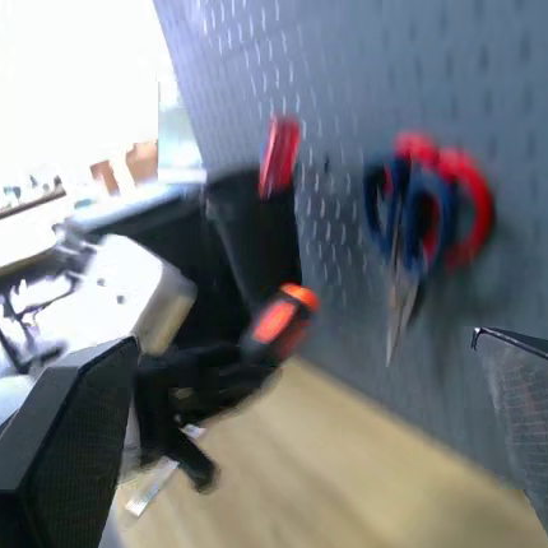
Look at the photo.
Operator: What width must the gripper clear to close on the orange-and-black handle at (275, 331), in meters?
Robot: Best guess: 0.031 meters.
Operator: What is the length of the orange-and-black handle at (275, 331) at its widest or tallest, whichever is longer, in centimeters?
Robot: My estimate is 5.5 centimeters.
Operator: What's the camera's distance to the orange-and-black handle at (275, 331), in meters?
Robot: Somewhere near 0.306 meters.
